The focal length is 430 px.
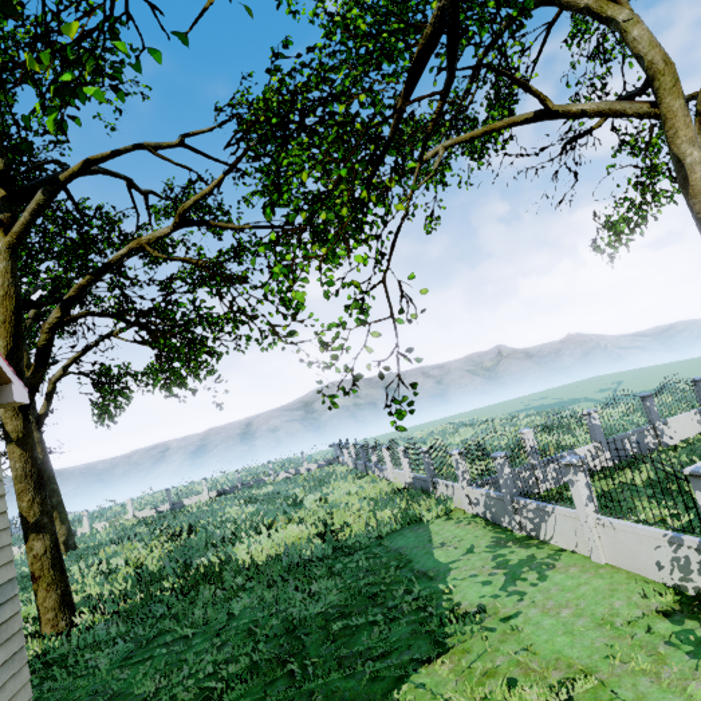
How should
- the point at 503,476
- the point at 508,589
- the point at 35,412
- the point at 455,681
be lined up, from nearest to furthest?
the point at 455,681, the point at 508,589, the point at 503,476, the point at 35,412

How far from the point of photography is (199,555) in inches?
740

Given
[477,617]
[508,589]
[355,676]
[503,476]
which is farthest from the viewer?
[503,476]

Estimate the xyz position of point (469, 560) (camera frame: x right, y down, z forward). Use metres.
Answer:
(3.25, 5.67, 11.29)

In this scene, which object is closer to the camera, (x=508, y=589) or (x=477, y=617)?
(x=477, y=617)

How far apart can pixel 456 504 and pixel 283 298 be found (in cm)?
1045

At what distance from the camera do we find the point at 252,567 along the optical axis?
1512 centimetres

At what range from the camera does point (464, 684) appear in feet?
21.8

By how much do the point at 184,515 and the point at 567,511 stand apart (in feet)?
97.5

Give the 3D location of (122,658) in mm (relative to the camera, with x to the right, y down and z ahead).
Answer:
(-5711, 7827, 11237)

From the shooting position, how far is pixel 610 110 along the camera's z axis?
1497 cm

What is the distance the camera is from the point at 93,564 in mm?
22785

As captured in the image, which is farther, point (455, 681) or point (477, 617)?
point (477, 617)

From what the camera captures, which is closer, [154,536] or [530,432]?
[530,432]

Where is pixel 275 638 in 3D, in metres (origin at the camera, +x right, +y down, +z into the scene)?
(-1.68, 6.65, 9.97)

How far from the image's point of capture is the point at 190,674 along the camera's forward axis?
9.42m

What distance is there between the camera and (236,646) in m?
10.1

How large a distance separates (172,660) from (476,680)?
7567 millimetres

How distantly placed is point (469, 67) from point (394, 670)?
57.3 feet

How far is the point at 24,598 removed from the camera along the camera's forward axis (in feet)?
69.2

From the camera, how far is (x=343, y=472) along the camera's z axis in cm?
3527

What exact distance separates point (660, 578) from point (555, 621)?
7.91 feet

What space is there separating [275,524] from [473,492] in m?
10.1
